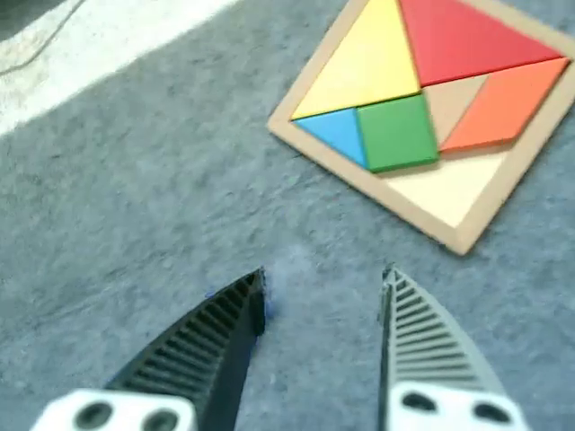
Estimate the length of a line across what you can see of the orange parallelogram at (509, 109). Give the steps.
Actual span ≈ 2.7 cm
Endpoints: (479, 89), (527, 122)
Span in the image = √((527 − 479)² + (122 − 89)²) = 58 px
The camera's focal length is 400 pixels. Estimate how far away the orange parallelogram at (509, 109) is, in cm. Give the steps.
Distance from the camera = focal length × actual span / span in the image = 400 × 2.7 / 58 = 18.6 cm
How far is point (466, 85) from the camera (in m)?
0.201
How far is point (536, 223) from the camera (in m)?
0.200
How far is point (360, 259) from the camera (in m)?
0.216
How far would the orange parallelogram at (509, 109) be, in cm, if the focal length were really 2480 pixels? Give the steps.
Distance from the camera = focal length × actual span / span in the image = 2480 × 2.7 / 58 = 115.4 cm
